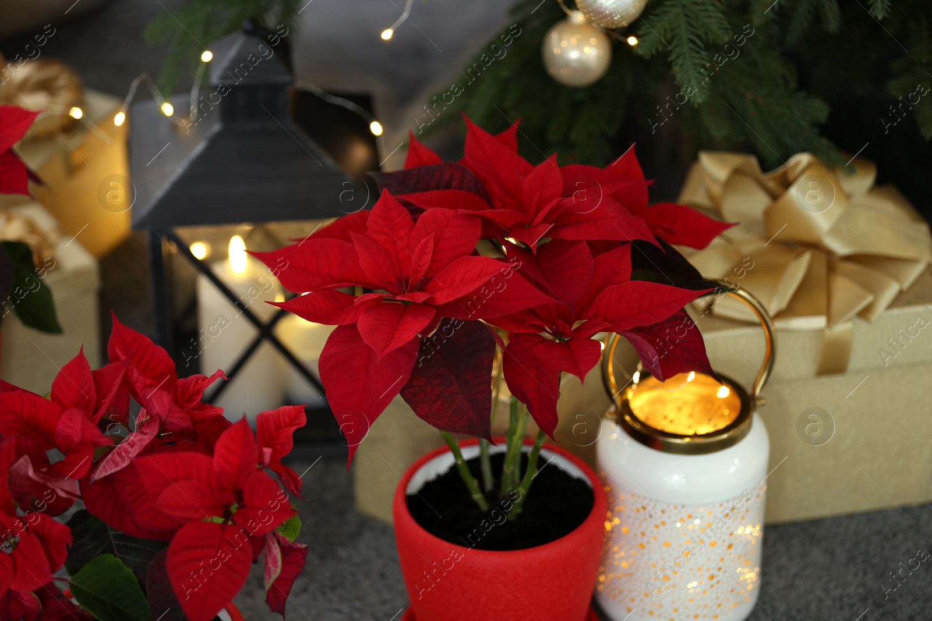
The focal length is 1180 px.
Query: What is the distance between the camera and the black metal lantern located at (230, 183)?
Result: I'd estimate 97.5 centimeters.
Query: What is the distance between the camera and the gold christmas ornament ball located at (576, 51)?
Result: I'd estimate 102.4 centimeters.
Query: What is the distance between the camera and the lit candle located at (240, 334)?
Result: I'd estimate 111.4 centimeters.
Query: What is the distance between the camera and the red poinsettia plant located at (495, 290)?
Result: I'd estimate 72.1 centimeters.
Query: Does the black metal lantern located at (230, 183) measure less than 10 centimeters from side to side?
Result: no
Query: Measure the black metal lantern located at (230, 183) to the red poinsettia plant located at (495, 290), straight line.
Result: Somewhere around 34.3 centimeters.
